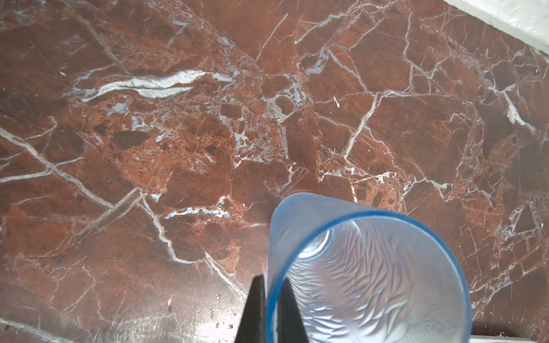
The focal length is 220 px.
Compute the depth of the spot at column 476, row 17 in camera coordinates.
28.9cm.
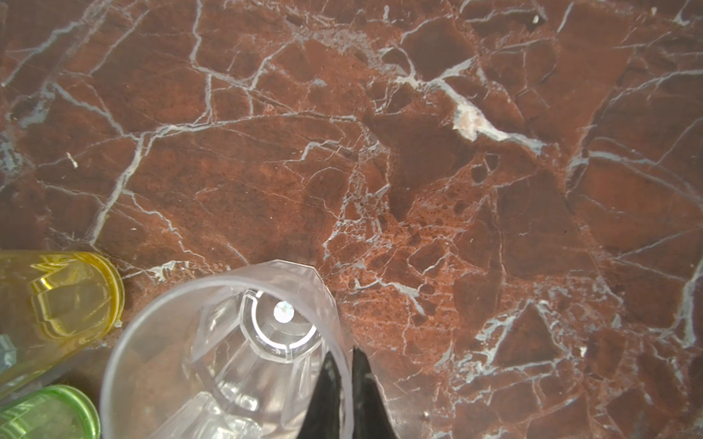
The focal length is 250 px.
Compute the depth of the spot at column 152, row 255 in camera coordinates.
17.4cm.
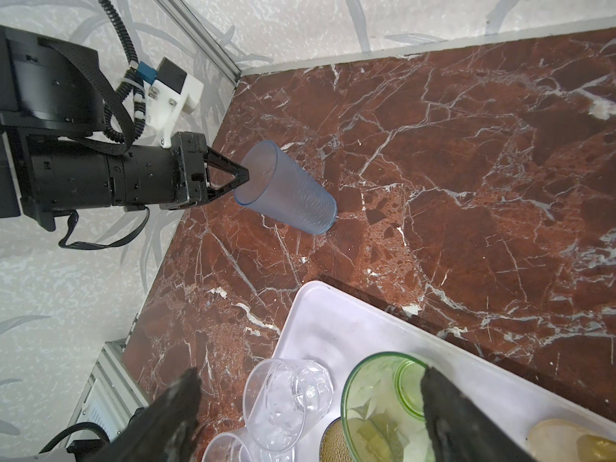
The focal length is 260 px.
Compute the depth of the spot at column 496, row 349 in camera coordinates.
27.2cm.
